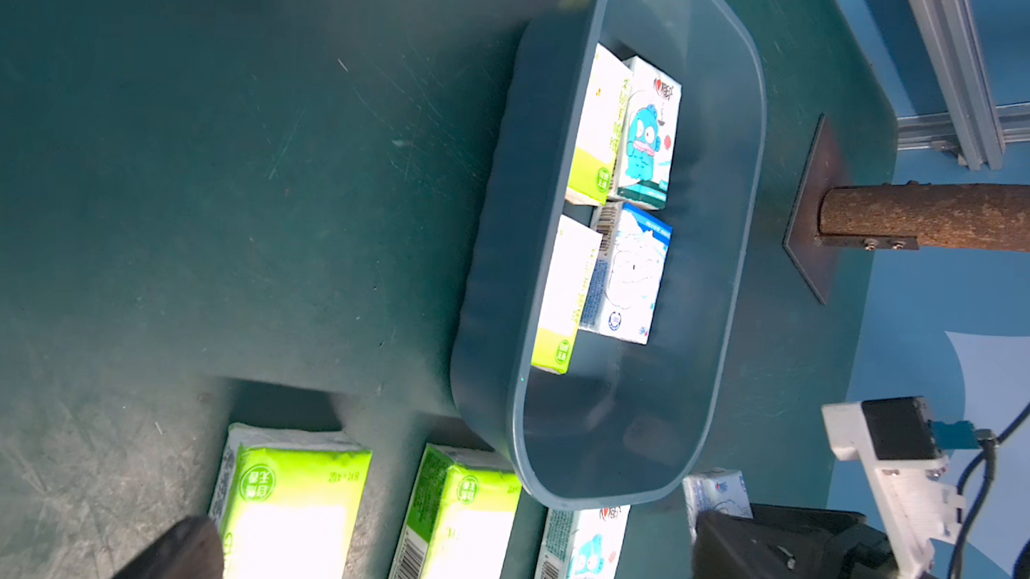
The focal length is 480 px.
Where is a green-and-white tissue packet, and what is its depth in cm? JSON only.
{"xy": [447, 534], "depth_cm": 21.7}
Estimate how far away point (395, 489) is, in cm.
22.8
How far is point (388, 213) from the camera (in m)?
0.212
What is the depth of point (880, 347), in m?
0.630
